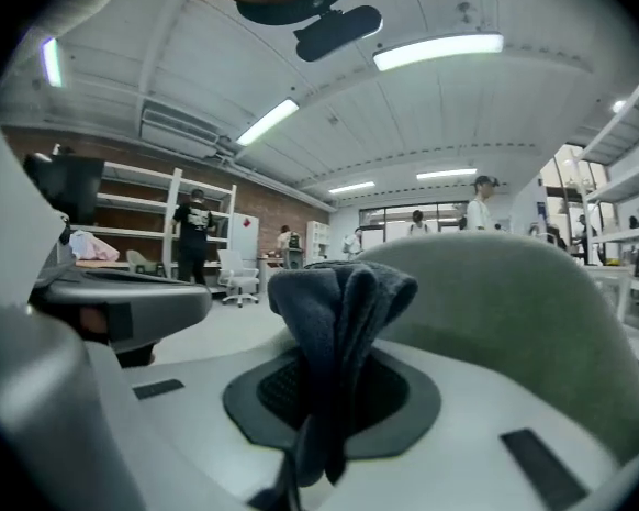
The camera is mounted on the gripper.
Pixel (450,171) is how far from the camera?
2.468 m

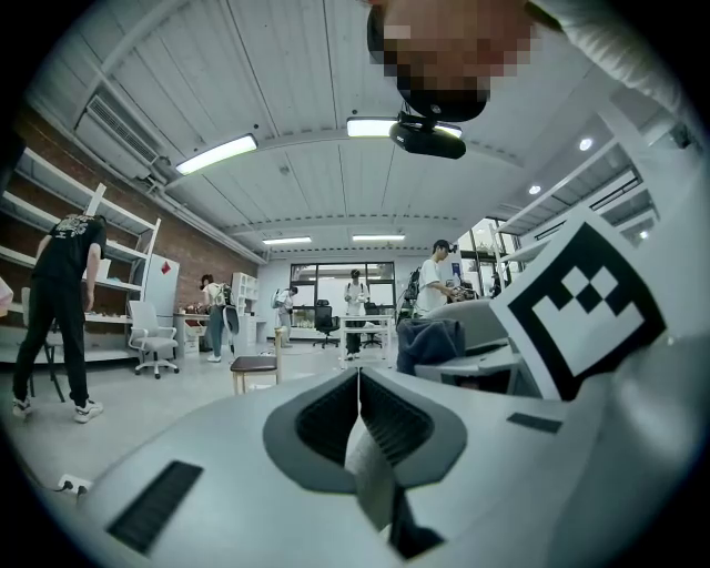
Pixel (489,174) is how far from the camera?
2.014 m

